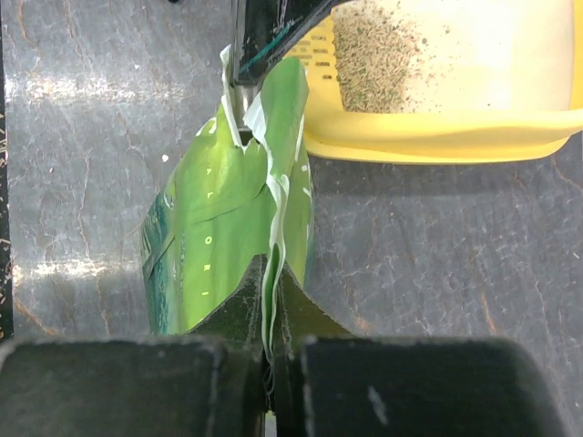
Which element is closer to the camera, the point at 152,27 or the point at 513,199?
the point at 152,27

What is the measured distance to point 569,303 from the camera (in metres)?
0.548

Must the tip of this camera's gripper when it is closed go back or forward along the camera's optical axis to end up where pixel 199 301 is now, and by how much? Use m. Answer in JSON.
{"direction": "forward", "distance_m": 0.041}

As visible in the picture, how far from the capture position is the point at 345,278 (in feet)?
1.517

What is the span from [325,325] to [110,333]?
379mm

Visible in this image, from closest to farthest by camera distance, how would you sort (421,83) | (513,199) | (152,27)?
(152,27), (421,83), (513,199)

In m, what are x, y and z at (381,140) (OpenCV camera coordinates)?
(0.081, -0.071, 0.361)

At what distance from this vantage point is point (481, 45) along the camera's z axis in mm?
503

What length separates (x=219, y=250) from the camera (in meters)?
0.186

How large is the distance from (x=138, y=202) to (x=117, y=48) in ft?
0.525

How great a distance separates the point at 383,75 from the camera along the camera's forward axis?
45.5cm

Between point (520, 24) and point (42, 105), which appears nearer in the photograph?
point (42, 105)

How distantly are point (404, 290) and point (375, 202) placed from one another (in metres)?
0.114

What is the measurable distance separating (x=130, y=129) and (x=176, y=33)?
0.114 metres

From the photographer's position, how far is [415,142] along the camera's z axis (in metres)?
0.367

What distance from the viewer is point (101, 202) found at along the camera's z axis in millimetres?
392

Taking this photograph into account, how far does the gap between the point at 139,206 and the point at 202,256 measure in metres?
0.239

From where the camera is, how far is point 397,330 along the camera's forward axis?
0.480 meters

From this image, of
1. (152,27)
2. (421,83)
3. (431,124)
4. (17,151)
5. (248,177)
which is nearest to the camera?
(248,177)

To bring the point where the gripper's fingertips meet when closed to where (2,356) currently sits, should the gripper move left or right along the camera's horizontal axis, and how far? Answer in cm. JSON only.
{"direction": "left", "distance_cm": 1.7}

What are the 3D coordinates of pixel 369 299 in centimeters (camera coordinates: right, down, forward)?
(9.2, 9.7, 47.0)

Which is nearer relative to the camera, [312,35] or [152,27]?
[312,35]

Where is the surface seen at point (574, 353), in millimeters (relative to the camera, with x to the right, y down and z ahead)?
(389, 186, 551)

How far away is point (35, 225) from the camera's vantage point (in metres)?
0.377

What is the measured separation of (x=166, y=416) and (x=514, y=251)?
58.0cm

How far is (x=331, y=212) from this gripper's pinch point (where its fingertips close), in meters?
0.313

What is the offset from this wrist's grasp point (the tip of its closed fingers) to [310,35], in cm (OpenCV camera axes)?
(2.5, -18.4, 20.8)
